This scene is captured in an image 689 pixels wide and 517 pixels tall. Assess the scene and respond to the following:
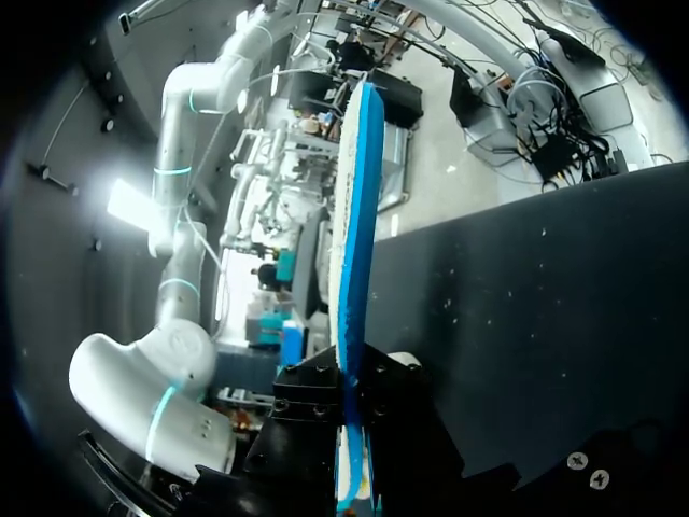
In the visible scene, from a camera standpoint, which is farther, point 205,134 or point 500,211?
point 205,134

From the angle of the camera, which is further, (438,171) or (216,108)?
(438,171)

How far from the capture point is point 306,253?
164.6 cm

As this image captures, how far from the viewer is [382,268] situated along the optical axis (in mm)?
442

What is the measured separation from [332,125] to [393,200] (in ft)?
3.393

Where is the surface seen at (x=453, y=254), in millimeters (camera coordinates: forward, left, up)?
(258, -125, 12)

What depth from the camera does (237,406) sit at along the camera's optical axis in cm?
296.6

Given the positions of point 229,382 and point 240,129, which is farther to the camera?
point 240,129

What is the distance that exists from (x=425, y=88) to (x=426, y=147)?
78.5 centimetres

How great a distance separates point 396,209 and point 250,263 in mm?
3950

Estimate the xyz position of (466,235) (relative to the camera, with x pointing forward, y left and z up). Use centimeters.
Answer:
(24.1, -13.5, 3.5)

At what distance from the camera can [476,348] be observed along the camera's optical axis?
0.648ft

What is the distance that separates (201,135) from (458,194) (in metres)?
4.153

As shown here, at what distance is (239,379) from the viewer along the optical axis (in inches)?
60.22

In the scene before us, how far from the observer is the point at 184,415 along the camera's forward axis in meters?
0.125

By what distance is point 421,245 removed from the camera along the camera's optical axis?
1.075 feet

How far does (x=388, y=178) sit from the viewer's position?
2.043 m
